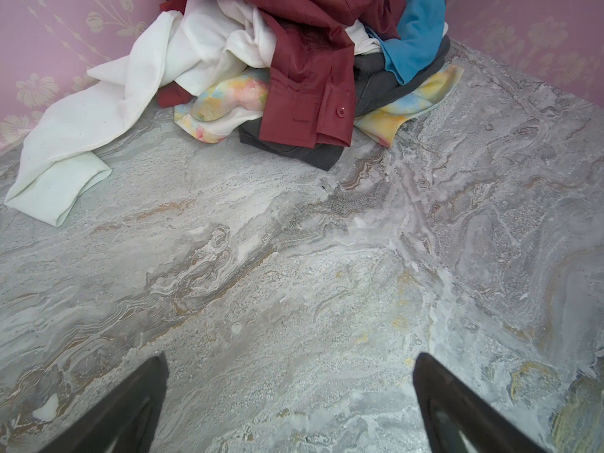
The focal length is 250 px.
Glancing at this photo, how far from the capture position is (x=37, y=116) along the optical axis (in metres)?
0.360

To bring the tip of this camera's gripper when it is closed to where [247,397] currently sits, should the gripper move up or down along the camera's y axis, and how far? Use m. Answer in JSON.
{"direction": "down", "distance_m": 0.096}

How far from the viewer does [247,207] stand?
31.0 cm

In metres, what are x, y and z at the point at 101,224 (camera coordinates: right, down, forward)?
(-0.241, -0.003, 0.294)

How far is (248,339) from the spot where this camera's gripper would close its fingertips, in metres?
0.174

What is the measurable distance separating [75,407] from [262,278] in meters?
0.199

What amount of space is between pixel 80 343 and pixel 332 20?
41.7 centimetres

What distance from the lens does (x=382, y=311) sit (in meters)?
0.269

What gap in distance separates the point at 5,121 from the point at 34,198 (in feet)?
0.504

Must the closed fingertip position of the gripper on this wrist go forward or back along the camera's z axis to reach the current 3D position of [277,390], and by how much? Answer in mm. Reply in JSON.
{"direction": "forward", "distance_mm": 142}

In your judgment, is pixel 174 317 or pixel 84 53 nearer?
pixel 174 317

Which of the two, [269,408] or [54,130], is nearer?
[269,408]

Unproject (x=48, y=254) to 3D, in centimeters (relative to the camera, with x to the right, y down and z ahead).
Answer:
(-28.9, 3.0, 27.6)

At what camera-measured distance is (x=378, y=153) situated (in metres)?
0.352

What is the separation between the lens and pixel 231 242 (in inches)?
11.47

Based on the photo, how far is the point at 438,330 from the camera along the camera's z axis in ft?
0.866

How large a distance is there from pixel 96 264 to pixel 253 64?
0.908ft

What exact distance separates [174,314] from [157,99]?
0.287 m

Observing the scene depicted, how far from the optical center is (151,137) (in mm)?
347

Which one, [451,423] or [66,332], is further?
[66,332]

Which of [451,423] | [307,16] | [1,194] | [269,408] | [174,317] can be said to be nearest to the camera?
[451,423]

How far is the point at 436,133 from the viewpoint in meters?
0.370

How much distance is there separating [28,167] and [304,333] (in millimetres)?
381

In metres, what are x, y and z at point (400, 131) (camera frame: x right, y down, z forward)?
(0.140, -0.127, 0.368)

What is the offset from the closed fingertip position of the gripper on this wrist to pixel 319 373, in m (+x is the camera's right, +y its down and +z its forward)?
(0.021, 0.080, 0.149)

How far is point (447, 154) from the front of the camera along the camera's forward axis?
0.355 m

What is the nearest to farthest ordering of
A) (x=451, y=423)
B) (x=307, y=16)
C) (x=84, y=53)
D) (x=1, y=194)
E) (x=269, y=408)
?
(x=451, y=423) → (x=269, y=408) → (x=307, y=16) → (x=1, y=194) → (x=84, y=53)
